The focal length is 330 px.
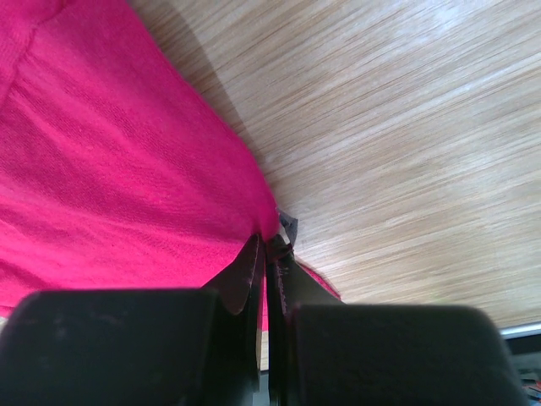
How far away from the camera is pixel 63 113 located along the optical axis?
0.110 meters

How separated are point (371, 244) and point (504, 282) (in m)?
0.076

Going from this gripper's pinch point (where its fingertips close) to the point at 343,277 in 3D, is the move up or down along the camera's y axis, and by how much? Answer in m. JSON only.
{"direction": "down", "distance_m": 0.020}

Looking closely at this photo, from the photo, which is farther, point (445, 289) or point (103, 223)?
point (445, 289)

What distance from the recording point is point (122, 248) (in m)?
0.155

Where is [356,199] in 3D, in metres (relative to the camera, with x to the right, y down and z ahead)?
(0.033, -0.001, 0.131)

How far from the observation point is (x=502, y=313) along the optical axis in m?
0.185

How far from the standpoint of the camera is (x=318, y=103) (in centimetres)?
10.4

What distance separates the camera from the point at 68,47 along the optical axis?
9.5 cm

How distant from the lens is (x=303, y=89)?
101 mm

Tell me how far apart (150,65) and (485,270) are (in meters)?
0.168

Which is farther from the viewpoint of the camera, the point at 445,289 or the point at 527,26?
the point at 445,289

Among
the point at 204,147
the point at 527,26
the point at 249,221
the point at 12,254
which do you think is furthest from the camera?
the point at 12,254

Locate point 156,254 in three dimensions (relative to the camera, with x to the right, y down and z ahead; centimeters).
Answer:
(-5.4, 2.4, 15.6)

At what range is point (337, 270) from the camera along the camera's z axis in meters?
0.164

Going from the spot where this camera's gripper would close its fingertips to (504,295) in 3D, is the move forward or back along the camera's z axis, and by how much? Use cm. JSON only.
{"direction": "forward", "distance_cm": 2.3}

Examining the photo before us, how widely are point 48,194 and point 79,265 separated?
4.9 cm

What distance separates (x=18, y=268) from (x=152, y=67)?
0.149 m

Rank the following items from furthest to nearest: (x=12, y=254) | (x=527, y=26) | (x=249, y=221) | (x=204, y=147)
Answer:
(x=12, y=254), (x=249, y=221), (x=204, y=147), (x=527, y=26)

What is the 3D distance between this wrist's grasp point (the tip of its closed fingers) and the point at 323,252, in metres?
0.028

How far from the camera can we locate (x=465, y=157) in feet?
0.376

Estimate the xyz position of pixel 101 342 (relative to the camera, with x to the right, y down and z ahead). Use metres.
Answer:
(-0.016, 0.014, 0.032)

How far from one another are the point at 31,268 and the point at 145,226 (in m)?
0.083

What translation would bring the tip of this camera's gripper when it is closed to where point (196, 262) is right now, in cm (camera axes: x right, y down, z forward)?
(-3.3, 1.1, 0.9)

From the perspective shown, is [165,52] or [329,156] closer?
[165,52]

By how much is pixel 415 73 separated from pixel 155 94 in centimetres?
7.9

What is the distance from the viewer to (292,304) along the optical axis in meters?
0.074
